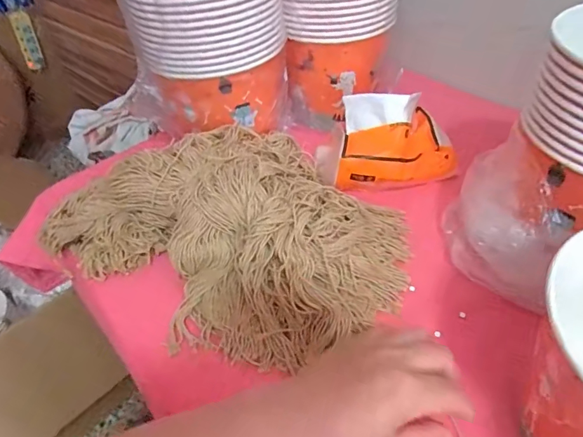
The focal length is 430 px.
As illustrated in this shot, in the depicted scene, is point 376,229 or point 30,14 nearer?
point 376,229

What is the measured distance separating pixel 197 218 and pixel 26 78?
5.527 ft

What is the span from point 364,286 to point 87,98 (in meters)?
1.94

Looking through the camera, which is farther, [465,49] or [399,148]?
[465,49]

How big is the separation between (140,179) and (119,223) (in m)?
0.06

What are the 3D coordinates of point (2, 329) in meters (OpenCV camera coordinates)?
(-0.510, 0.196, 0.765)

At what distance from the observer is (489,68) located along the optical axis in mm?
741

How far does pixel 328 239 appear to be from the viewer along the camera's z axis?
0.40 metres

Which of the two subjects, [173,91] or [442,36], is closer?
[173,91]

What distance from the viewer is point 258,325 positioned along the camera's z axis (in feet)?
1.22

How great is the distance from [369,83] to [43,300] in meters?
0.69

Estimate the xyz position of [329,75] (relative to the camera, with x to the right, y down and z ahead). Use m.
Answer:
(0.049, -0.183, 0.554)

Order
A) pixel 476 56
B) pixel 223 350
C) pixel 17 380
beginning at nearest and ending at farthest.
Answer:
pixel 223 350
pixel 476 56
pixel 17 380

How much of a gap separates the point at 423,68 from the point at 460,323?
1.773 ft

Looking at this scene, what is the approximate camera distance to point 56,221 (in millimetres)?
458

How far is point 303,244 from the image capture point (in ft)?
1.26

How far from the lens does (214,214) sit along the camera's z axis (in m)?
0.40

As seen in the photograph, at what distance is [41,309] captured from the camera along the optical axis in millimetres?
806

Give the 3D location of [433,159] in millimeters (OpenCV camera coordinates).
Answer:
(161, -67, 491)

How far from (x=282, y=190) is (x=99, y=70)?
184.4 centimetres

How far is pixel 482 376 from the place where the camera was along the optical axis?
342mm

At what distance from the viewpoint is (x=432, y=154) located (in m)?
0.49

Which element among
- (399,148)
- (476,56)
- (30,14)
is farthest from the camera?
(30,14)
